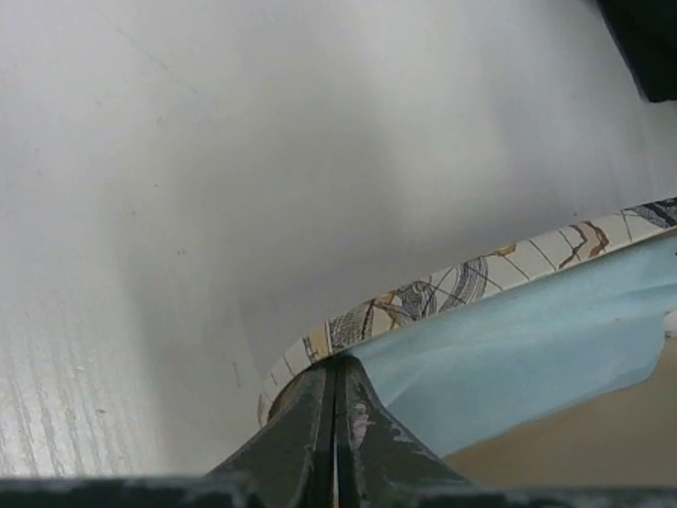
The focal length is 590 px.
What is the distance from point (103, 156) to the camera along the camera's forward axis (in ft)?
0.56

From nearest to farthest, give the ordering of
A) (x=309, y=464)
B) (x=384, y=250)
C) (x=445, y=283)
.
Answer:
(x=309, y=464) < (x=445, y=283) < (x=384, y=250)

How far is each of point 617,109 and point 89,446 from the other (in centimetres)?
21.4

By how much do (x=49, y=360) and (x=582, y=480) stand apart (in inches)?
6.14

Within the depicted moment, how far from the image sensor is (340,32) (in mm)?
195

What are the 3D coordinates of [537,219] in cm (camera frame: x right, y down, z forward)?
(7.0, -1.2, 20.9)

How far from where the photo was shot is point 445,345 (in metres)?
0.17

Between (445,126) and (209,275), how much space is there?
0.09 meters

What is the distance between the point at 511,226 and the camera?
0.20 metres

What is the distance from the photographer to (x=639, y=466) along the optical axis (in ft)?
0.55

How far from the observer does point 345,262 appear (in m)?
0.19

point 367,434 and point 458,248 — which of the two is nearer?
point 367,434

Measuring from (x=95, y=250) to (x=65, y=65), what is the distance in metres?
0.05

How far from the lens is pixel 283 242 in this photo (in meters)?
0.18

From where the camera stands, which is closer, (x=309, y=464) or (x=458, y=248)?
(x=309, y=464)

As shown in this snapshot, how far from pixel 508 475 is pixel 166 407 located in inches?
4.10

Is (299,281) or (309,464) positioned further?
(299,281)

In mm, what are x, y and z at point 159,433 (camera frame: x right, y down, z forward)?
(-51, 51, 166)

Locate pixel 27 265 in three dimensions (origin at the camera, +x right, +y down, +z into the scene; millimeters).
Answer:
(-85, 3, 162)

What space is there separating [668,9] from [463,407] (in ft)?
0.50

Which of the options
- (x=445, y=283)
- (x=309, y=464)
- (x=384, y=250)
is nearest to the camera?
(x=309, y=464)

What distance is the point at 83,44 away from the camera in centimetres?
17.3

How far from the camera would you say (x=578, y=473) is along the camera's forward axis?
170 millimetres
